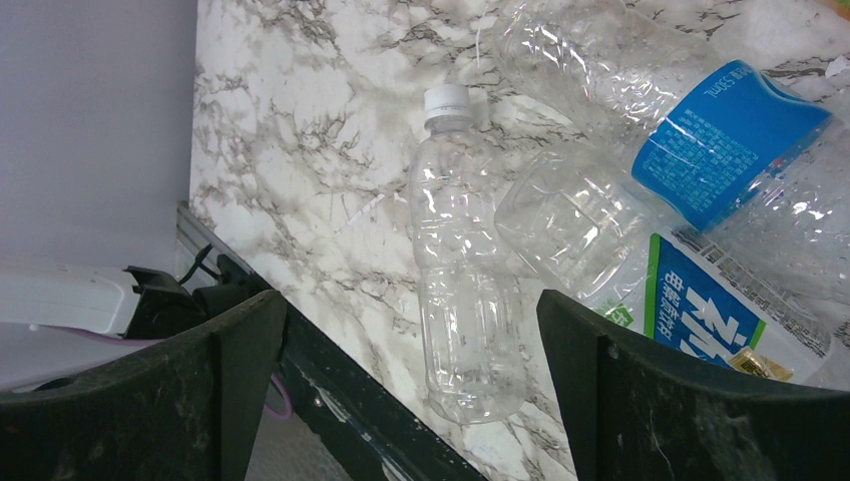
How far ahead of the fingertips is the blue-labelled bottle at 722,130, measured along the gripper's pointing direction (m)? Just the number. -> 0.050
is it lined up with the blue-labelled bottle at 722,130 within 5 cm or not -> Nope
